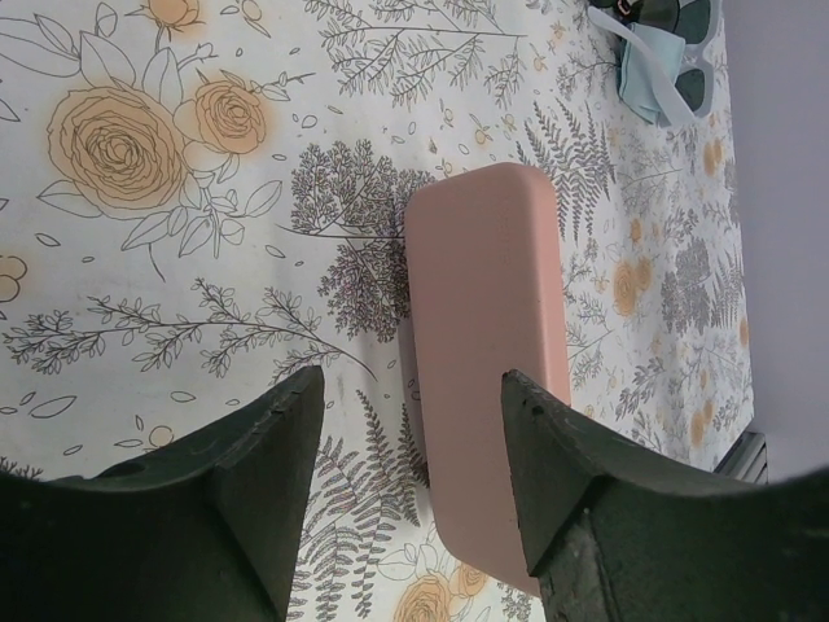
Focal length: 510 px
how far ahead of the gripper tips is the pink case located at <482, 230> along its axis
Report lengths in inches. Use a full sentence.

Moving straight along its axis, the tool tip reaches the level of the pink case located at <482, 230> after 2.5 inches.

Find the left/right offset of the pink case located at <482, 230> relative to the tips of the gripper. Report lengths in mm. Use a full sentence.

The sideways correction needed to align the end effector with the pink case located at <482, 230> is 26 millimeters to the right.

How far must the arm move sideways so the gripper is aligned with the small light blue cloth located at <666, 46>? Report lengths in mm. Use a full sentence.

Laterally, the small light blue cloth located at <666, 46> lies away from the gripper tips by 201 millimeters to the right.

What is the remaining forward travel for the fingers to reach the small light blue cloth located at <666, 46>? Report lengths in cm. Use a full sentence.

The axial distance from the jaws to the small light blue cloth located at <666, 46> is 34.6 centimeters.

